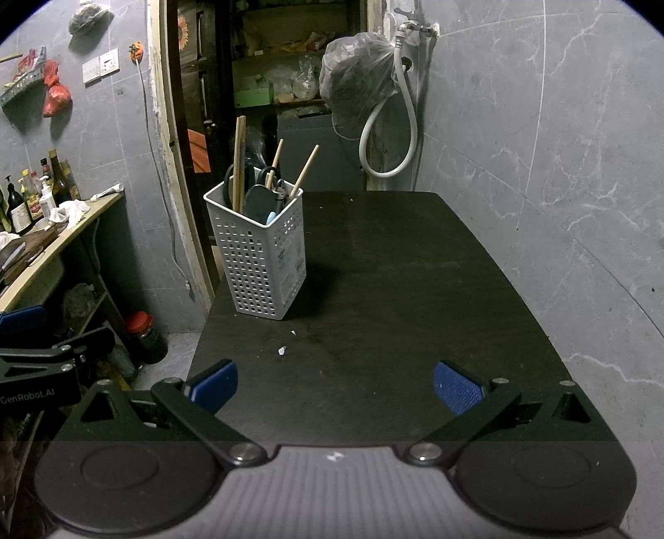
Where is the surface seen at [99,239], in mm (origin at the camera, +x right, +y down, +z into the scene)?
(-1049, -220, 1054)

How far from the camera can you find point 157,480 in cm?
4.1

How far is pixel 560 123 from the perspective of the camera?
0.960ft

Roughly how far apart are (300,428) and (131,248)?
4.001 feet

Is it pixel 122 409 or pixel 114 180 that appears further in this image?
pixel 114 180

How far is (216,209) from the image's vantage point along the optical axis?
12.72 inches

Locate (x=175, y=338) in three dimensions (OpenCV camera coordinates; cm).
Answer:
(-82.5, 25.1, 141.5)

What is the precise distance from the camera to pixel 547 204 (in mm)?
362

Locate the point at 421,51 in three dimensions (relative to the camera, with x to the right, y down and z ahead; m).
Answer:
(0.254, -0.714, 0.694)

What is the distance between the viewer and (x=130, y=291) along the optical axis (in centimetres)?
123.7

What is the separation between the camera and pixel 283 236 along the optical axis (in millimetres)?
372

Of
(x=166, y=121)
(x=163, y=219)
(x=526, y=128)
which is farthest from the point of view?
(x=163, y=219)

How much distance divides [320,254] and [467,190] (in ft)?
1.19

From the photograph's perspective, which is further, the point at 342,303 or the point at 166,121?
the point at 166,121

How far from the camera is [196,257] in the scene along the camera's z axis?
1.19m

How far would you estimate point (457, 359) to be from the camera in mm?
361

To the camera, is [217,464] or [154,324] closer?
[217,464]

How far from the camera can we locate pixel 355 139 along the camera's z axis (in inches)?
49.52

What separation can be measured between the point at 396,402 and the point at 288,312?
0.20m

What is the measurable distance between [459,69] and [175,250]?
46.49 inches

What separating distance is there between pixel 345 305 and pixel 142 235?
1.07 m

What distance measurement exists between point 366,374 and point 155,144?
1.06 m

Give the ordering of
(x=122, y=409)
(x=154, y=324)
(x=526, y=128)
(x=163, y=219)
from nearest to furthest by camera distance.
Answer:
(x=122, y=409) < (x=526, y=128) < (x=163, y=219) < (x=154, y=324)
